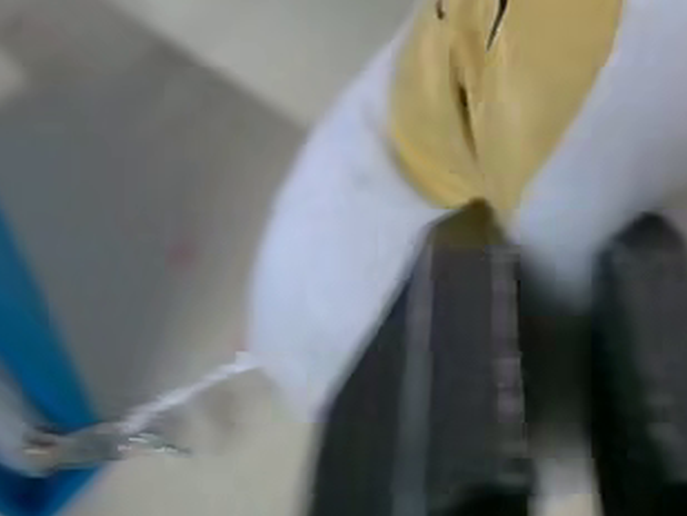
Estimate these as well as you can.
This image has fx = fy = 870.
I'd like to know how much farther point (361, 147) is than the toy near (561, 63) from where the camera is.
41 millimeters

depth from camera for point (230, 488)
155 millimeters

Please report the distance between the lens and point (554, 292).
81 millimeters

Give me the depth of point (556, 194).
81 millimeters

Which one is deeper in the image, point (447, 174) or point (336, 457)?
point (447, 174)

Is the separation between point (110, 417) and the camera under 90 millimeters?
no

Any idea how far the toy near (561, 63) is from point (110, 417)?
125 millimeters

